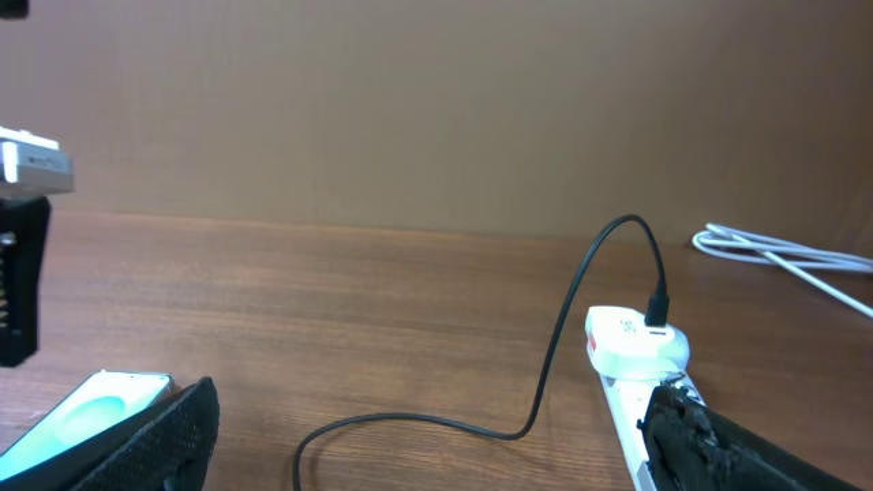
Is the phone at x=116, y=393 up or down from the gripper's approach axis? down
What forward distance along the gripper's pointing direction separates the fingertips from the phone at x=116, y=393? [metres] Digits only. 0.181
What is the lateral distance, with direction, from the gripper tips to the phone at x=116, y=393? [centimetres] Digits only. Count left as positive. 24.0
